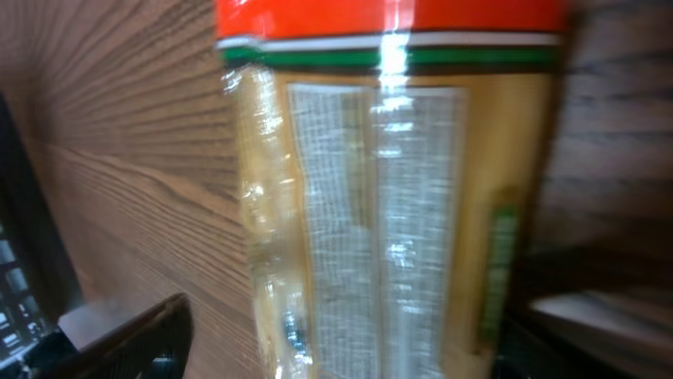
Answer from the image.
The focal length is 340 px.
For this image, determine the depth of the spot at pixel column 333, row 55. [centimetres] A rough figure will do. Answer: approximately 7 centimetres
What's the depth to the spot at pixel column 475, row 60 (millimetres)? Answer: approximately 61 millimetres
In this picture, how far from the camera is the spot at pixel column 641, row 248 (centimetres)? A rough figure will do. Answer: approximately 7 centimetres
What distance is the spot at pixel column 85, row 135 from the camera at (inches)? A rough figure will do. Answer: approximately 10 inches
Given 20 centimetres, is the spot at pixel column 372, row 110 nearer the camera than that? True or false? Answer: true
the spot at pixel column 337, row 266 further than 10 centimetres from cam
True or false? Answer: false
